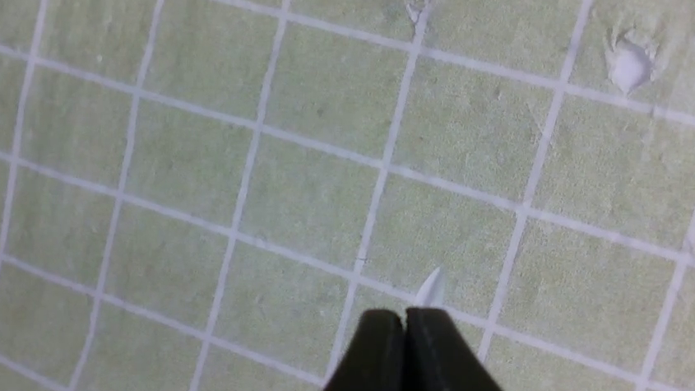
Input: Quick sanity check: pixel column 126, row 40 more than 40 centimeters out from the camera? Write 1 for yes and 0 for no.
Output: 0
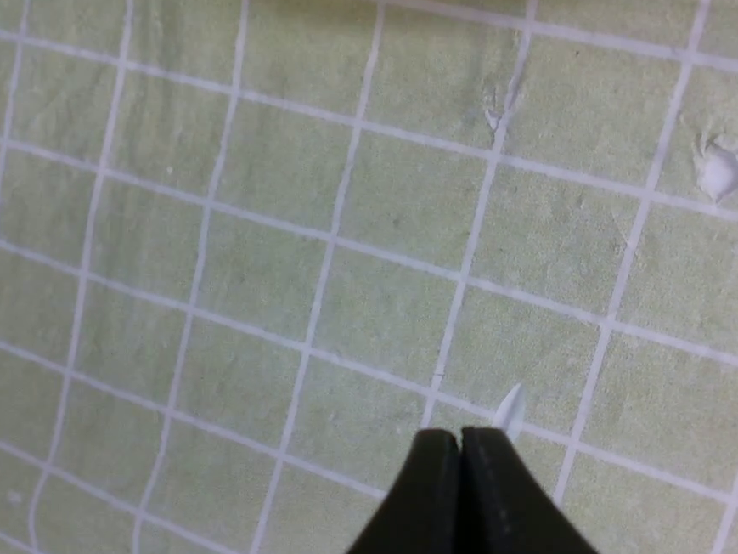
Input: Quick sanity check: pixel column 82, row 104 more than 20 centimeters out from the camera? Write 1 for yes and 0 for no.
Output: 1
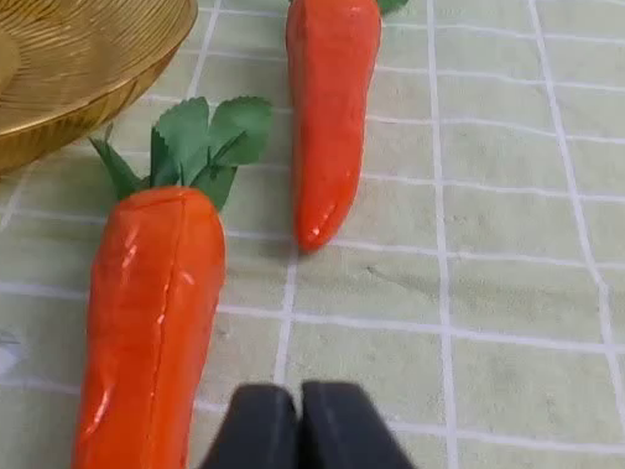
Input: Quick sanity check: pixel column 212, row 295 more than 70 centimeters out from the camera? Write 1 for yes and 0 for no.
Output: 0
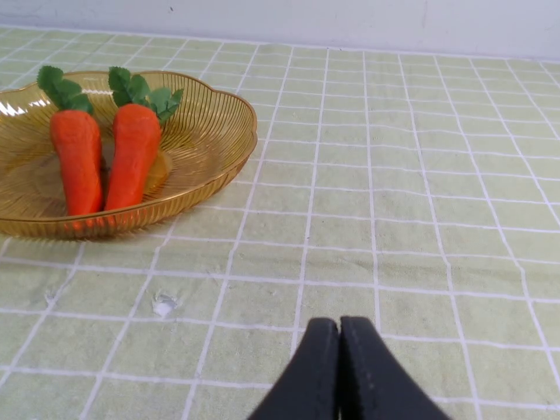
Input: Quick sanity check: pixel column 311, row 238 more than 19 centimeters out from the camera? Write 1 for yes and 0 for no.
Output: 1
